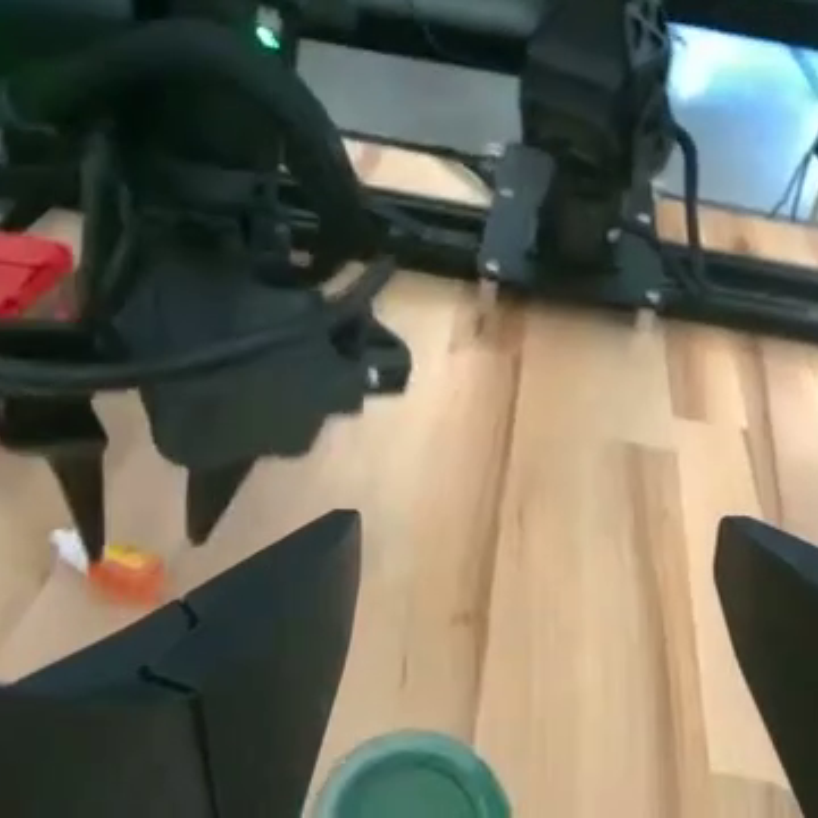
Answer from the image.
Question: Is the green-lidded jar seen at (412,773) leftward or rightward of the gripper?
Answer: left

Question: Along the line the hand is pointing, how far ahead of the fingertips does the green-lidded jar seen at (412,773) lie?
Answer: 32mm

